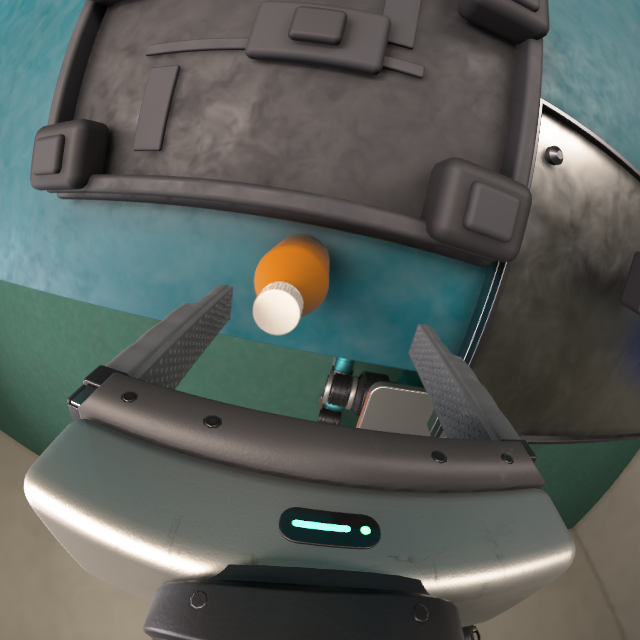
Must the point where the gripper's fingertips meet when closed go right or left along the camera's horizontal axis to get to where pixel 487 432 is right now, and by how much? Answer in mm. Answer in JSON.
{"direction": "right", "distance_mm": 62}

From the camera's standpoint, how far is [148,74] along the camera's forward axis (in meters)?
0.269

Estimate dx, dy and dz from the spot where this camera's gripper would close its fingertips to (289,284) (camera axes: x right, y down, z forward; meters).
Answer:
(-0.025, -0.027, 0.015)

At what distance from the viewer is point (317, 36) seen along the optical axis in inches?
8.97

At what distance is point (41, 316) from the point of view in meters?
1.249

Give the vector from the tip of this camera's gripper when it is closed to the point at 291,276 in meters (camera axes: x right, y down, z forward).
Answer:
(-0.025, -0.035, 0.033)

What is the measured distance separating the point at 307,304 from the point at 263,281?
42 mm

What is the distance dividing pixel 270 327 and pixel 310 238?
16.8 centimetres

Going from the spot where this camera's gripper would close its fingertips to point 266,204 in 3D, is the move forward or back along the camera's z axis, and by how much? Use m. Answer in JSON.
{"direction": "forward", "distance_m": 0.095}

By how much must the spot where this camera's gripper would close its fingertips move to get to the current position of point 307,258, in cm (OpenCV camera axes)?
(-1.4, -5.5, 5.7)

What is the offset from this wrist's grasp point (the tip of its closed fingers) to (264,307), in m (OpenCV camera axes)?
(-0.041, -0.009, 0.001)

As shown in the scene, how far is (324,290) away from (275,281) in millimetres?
58

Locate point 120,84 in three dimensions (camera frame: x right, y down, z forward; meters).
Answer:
(-0.274, -0.324, 0.270)

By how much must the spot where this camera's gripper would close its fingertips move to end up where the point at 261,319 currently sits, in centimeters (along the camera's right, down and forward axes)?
(-4.4, -0.1, 0.4)

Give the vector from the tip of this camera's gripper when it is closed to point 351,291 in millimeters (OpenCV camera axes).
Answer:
(39, -39, 201)

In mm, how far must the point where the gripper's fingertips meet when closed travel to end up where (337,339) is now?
230

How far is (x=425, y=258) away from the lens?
0.389 metres

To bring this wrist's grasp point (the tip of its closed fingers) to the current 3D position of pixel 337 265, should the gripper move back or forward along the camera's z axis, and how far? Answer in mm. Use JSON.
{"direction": "forward", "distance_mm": 189}

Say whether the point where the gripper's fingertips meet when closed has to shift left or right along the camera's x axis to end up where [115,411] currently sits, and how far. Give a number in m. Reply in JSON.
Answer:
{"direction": "left", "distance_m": 0.053}

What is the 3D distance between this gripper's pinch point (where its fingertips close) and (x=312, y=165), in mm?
209
